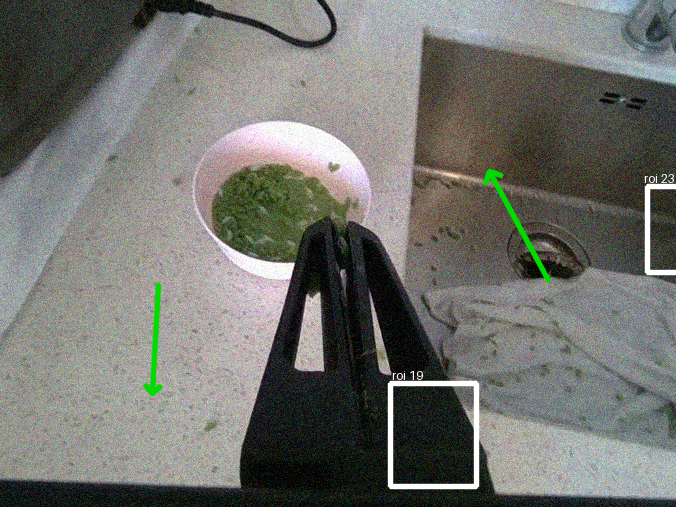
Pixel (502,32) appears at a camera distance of 53.7 centimetres.
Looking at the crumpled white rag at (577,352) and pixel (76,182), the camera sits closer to pixel (76,182).
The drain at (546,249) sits 66.4 centimetres from the camera.
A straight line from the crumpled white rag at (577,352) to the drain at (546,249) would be 16.0 centimetres long.
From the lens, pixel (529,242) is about 66.8 centimetres away.
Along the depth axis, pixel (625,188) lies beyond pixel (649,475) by 39.9 centimetres.
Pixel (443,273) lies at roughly 61.3 centimetres from the camera.
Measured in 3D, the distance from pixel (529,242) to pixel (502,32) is 28.4 centimetres.
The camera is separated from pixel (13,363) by 28.8 centimetres.
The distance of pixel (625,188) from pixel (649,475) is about 51.6 centimetres.
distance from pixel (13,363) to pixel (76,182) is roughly 15.0 centimetres
